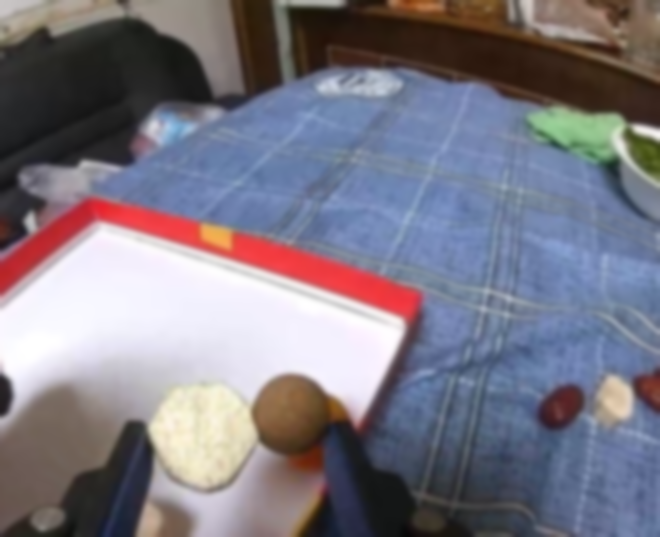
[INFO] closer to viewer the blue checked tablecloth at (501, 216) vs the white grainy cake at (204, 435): the white grainy cake
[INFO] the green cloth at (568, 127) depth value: 49.0 centimetres
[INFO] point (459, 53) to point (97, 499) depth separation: 74.5 centimetres
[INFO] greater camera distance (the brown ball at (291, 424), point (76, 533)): the brown ball at (291, 424)
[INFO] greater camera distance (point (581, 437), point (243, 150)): point (243, 150)
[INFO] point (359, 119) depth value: 50.3 centimetres
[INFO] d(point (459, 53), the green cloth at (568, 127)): 41.2 centimetres
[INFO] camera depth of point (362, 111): 52.4 centimetres
